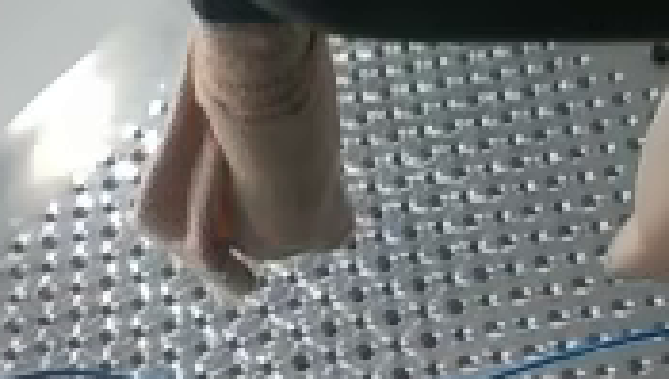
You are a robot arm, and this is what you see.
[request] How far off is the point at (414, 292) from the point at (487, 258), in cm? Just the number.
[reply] 3.7
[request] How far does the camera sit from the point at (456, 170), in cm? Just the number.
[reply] 55.2
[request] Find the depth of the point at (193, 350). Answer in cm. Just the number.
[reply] 52.0
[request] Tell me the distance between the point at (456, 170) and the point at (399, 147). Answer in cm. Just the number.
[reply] 3.2
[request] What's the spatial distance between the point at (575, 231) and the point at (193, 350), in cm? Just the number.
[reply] 17.9
